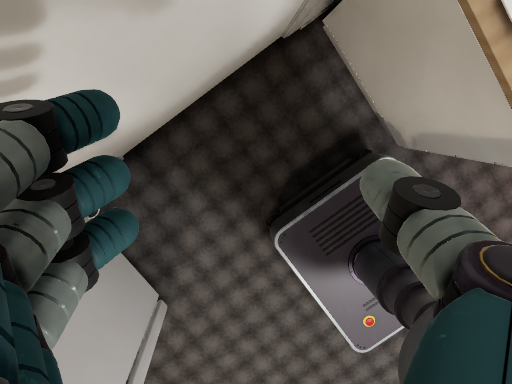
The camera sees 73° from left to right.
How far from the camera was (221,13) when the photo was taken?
0.50 m

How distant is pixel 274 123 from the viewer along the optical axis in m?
1.43

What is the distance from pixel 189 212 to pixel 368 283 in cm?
76.8

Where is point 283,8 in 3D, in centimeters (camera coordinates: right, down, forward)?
(6.5, -43.2, 81.5)

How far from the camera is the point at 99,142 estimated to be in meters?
0.78

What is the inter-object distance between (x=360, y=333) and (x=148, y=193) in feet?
3.35

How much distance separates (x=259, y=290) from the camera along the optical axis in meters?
1.59

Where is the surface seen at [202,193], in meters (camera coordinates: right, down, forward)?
(-0.227, 0.006, 1.468)

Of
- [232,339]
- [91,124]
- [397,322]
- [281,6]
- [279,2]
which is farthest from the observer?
[232,339]

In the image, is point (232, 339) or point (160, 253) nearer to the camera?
point (160, 253)

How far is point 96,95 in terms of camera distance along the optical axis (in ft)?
0.55

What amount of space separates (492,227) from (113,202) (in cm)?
170.8

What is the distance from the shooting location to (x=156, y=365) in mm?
1627

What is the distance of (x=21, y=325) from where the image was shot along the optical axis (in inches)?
4.12

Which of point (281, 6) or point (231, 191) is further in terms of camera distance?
point (231, 191)

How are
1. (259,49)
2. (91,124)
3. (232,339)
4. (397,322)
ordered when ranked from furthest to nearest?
(232,339) → (397,322) → (259,49) → (91,124)

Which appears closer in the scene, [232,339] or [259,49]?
[259,49]

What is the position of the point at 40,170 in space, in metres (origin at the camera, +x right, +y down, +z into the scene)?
(-0.086, -0.009, 0.138)

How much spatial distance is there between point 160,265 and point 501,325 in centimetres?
153.2

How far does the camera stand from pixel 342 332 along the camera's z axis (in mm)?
1346

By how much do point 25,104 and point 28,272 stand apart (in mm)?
70

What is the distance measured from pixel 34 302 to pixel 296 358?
1.73 m

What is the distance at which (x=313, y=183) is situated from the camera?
1456 mm
